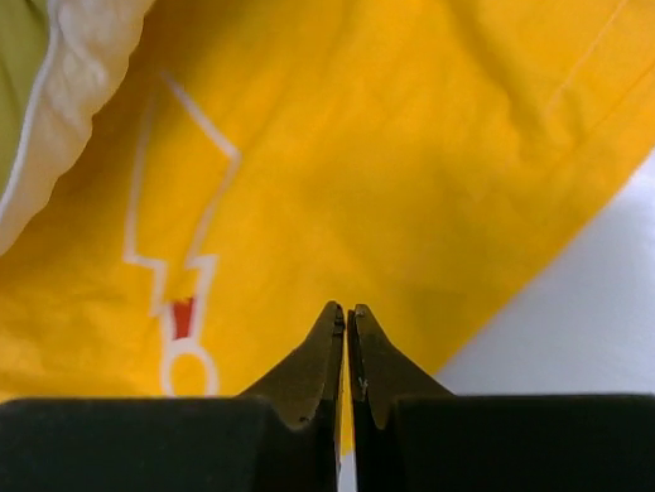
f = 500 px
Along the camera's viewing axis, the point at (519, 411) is 33 mm out.
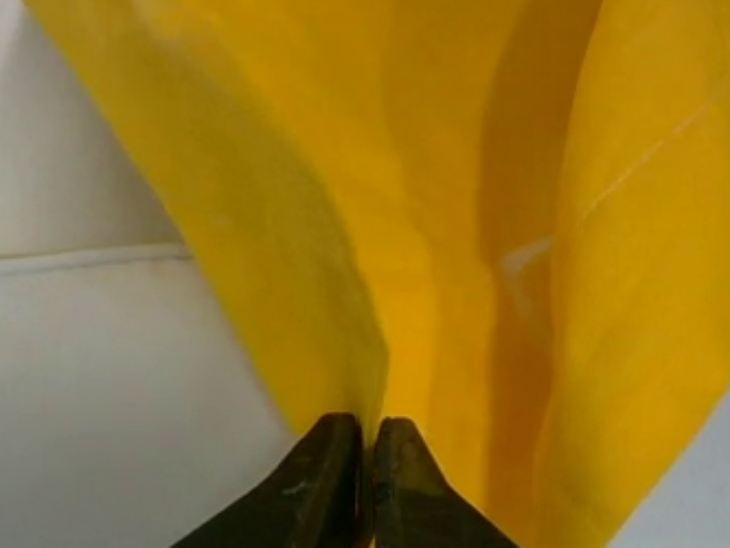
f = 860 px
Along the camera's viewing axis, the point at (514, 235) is 226 mm out.
